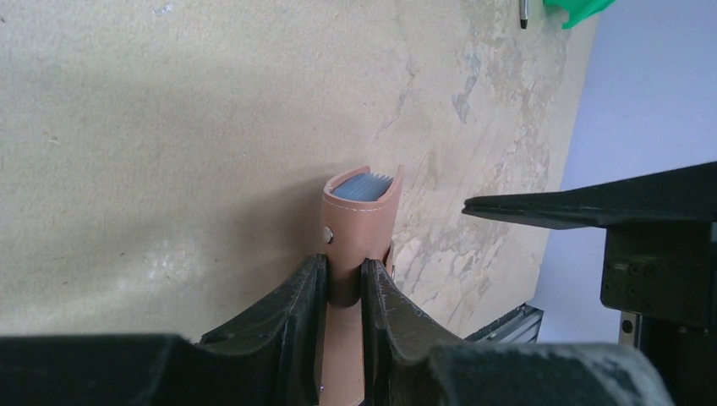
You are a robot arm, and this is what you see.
From this vantage point, how far off is the spot at pixel (456, 269), in cm?
It's 37.0 cm away.
From the camera, how far is the spot at pixel (575, 46), in cm?
The camera is 48.8 cm from the spot at pixel (575, 46).
Give me the depth of the spot at pixel (2, 213). [cm]
11.7 cm, roughly.
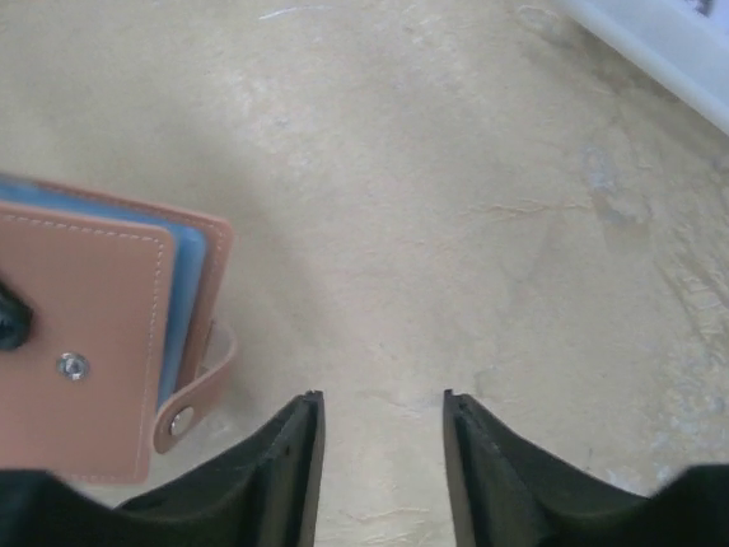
From this vantage point, how far off is the spot at pixel (543, 487), in cm?
It's 7.6 cm away.
From the camera, how far is the spot at pixel (728, 43), in cm?
The camera is 21.6 cm from the spot at pixel (728, 43).
Give me the depth of the spot at pixel (74, 118). [cm]
28.1 cm, roughly.
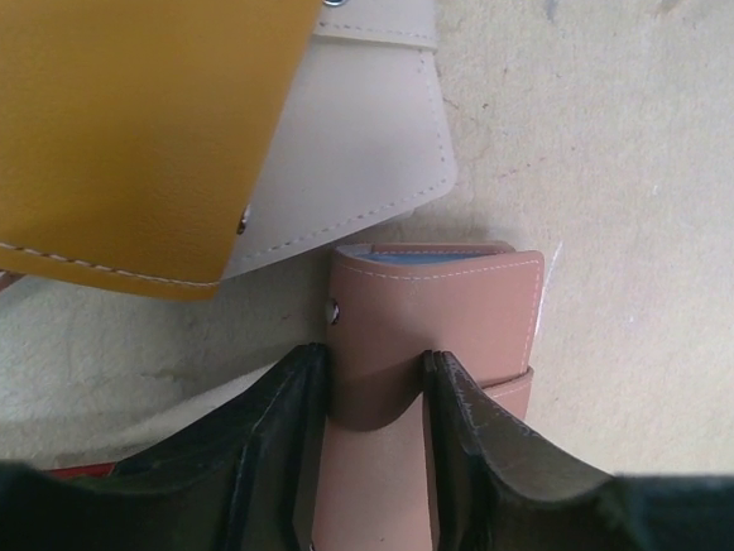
From this vantage point, how far off is the spot at pixel (291, 469), in cm?
It's 11.0 cm away.
From the camera, how far is the spot at pixel (258, 49), in cm?
The camera is 8.9 cm from the spot at pixel (258, 49).
Give me the depth of the spot at pixel (185, 229). [cm]
9.1 cm, roughly.
